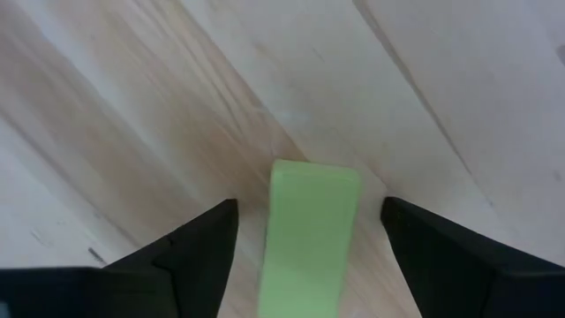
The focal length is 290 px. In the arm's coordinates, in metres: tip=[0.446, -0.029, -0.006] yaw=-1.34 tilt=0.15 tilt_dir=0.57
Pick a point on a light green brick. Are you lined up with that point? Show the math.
Light green brick: at (308, 234)
Going straight down, the gripper lands at: (311, 211)
Offset right in the picture: about 0.000 m
Offset up in the picture: about -0.006 m
Picture right, in the arm's axes = (cos(yaw), sin(yaw)) = (cos(-1.34), sin(-1.34)) = (0.229, -0.973)
Picture up, in the arm's axes = (-sin(yaw), cos(yaw)) = (0.973, 0.229)
Move = offset right * picture right + offset up * picture up = 0.000 * (0.229, -0.973) + (-0.006) * (0.973, 0.229) = (-0.006, -0.001) m
New position = tip + move = (0.446, -0.029) + (-0.006, -0.001) = (0.440, -0.030) m
Distance to move = sqrt((-0.006)^2 + (-0.001)^2) = 0.006 m
Lined up (within 0.02 m)? 0.006 < 0.02, so yes
